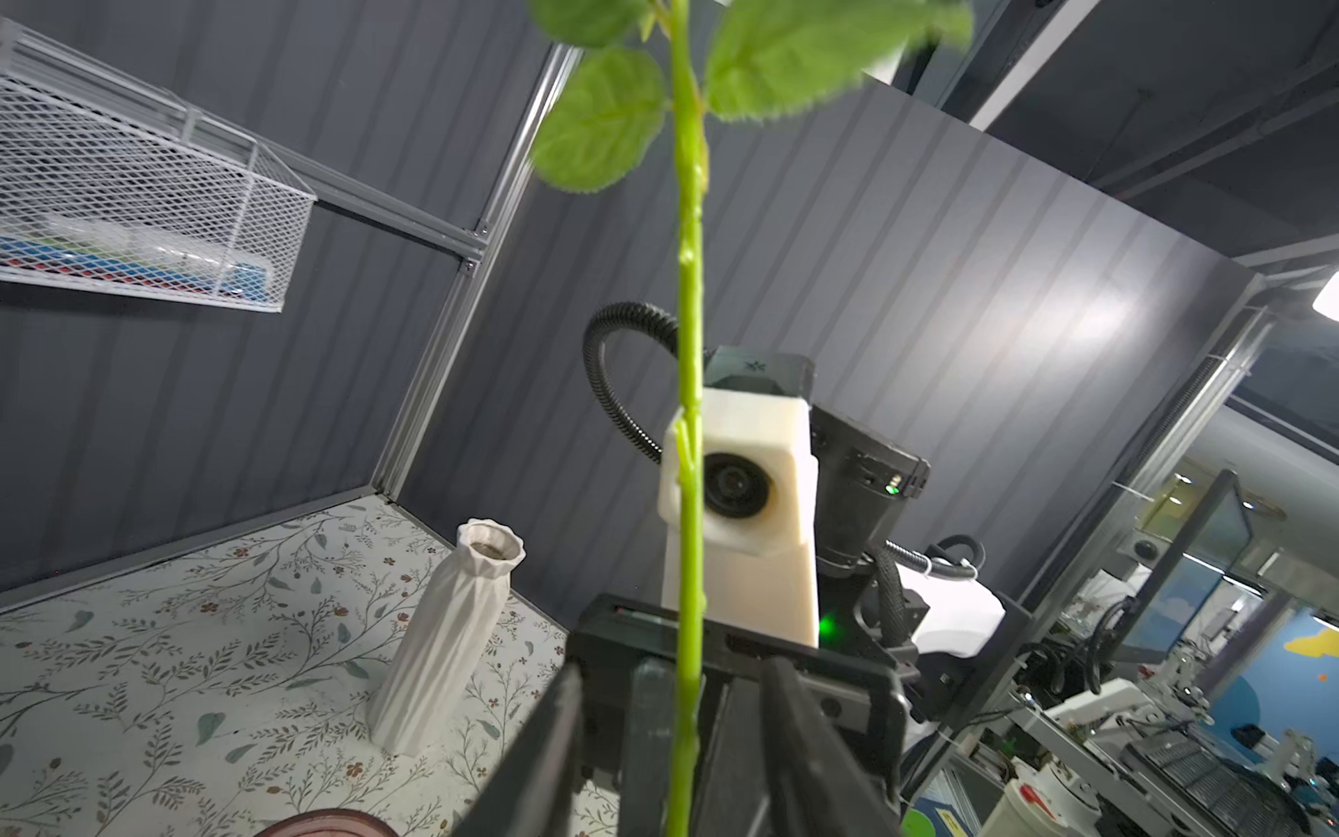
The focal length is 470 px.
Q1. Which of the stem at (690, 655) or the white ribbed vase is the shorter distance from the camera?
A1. The stem

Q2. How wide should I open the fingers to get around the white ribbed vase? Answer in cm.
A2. 7.8 centimetres

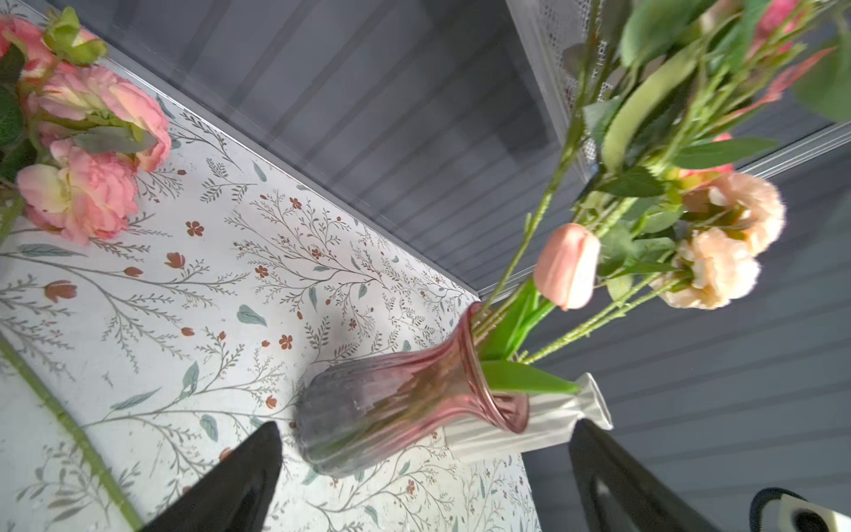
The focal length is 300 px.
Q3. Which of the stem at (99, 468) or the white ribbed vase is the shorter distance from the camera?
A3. The stem

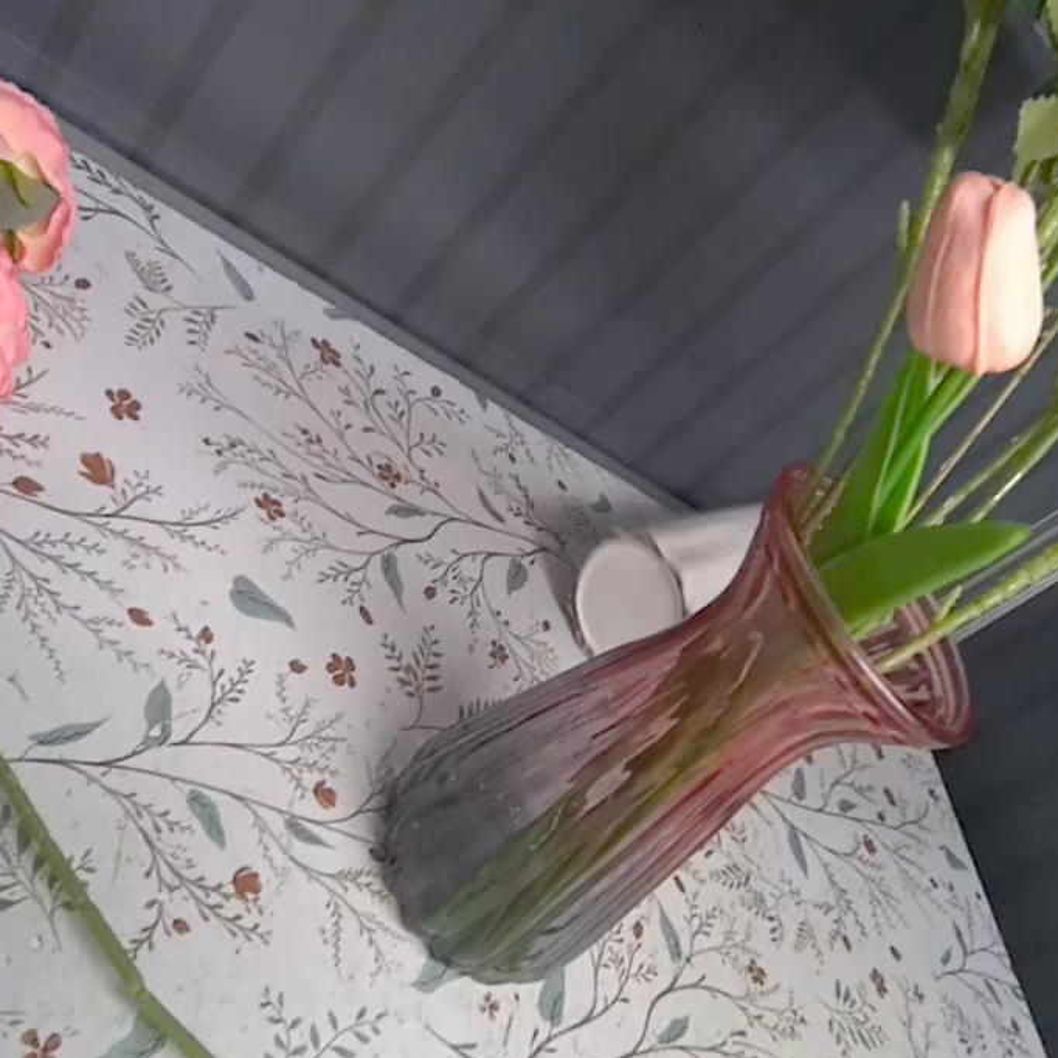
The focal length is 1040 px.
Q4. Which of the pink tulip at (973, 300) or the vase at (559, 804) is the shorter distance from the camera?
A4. The pink tulip

